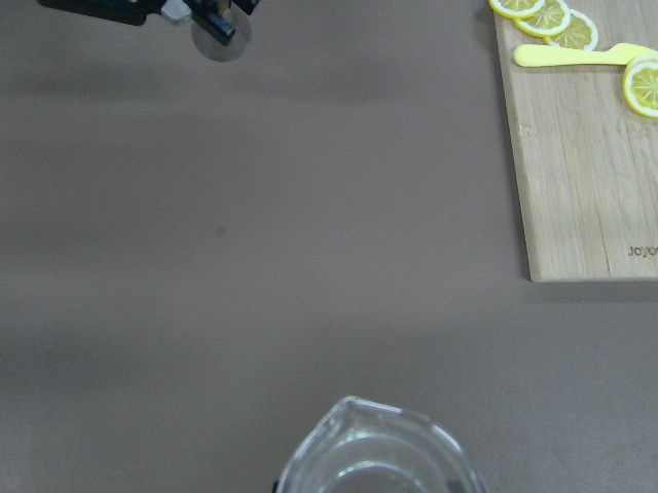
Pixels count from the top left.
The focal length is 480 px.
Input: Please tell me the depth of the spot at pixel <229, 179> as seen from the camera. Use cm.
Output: Its depth is about 44.1 cm.
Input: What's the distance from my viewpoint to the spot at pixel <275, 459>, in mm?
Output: Somewhere near 377 mm.
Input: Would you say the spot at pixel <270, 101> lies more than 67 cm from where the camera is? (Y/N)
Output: N
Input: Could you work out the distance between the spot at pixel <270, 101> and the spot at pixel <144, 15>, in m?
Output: About 0.202 m.
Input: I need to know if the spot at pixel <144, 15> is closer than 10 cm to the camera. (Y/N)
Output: N
